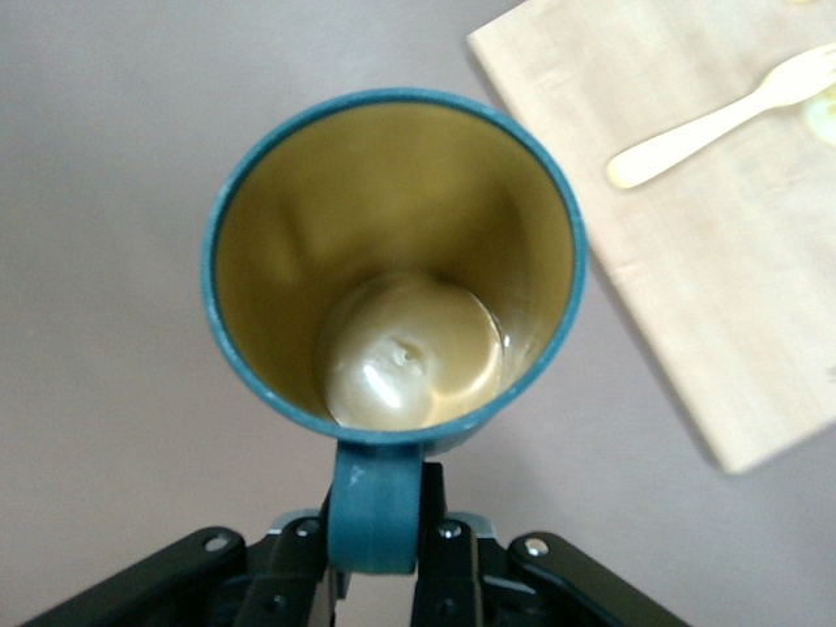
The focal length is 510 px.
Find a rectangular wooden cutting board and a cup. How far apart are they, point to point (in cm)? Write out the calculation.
Rectangular wooden cutting board: at (715, 254), depth ≈ 31.8 cm
Cup: at (393, 264), depth ≈ 18.9 cm
Gap across the image ≈ 19.7 cm
Depth gap = 31.8 − 18.9 = 12.9 cm
Total distance = √(gap across the image² + depth gap²) = √(19.7² + 12.9²) = 23.5 cm
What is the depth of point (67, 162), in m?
0.356
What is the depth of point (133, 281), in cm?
35.1
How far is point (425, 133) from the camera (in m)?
0.125
